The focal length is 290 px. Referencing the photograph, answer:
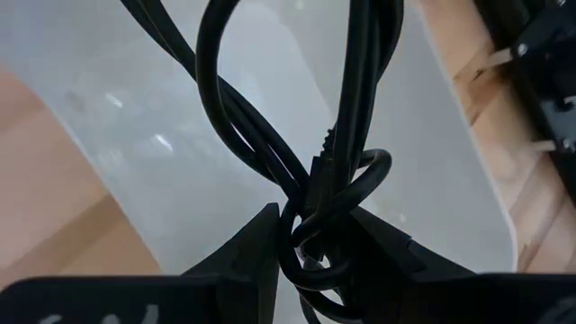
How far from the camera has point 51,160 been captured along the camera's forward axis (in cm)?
13.0

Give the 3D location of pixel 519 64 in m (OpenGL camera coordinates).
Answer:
(0.217, 0.092, -0.267)

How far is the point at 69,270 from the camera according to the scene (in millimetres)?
130

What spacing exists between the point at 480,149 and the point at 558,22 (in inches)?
6.43

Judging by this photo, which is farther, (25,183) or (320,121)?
(320,121)

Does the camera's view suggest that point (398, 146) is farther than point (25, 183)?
Yes

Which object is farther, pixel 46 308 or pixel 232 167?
pixel 232 167

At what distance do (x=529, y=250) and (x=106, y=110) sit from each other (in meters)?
0.376

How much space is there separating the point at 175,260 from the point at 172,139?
2.50 inches

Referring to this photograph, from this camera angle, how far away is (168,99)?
153 millimetres

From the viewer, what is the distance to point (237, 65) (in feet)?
0.565

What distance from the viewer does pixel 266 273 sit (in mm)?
72

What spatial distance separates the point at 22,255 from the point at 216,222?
3.27 inches

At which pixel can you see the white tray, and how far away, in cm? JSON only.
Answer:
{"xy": [432, 117], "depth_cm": 24.1}

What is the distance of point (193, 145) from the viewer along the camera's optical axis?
15.7cm

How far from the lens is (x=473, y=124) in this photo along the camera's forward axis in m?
0.265

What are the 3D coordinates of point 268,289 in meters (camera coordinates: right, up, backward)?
(-0.005, -0.033, -0.076)

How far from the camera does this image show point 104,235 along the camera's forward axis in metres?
0.136
